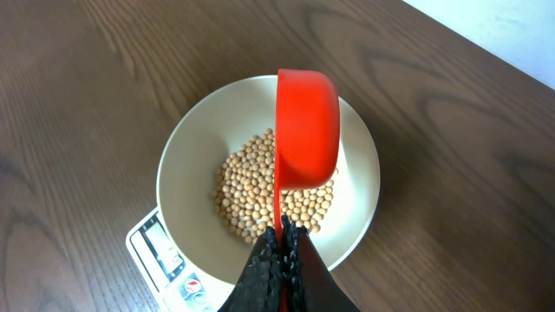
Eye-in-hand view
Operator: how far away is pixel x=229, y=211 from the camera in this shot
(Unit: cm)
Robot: about 26.0 centimetres
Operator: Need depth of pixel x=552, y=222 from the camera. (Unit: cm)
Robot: about 26.2 centimetres
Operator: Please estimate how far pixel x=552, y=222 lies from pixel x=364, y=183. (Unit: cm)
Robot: about 20.6 centimetres
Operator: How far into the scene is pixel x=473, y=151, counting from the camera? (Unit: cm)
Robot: about 29.6 centimetres
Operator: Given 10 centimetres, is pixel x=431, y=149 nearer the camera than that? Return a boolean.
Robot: false
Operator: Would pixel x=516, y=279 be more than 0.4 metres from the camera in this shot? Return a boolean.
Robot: false
